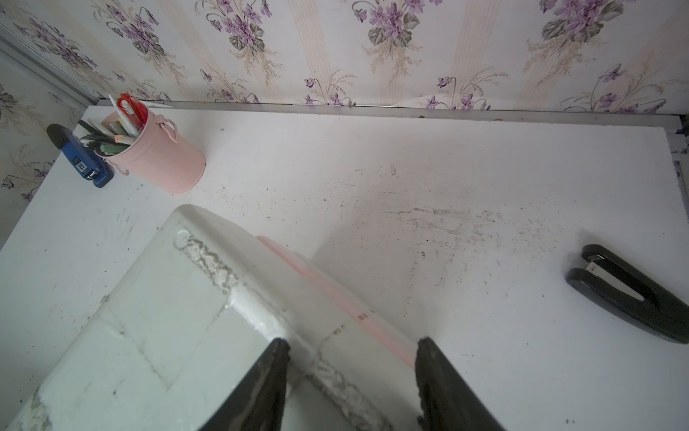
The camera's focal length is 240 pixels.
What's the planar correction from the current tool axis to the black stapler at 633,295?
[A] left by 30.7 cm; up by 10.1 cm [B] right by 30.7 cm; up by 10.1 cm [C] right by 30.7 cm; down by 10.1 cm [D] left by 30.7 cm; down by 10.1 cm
C
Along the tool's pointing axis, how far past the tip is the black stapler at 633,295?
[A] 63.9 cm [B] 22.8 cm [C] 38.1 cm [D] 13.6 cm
D
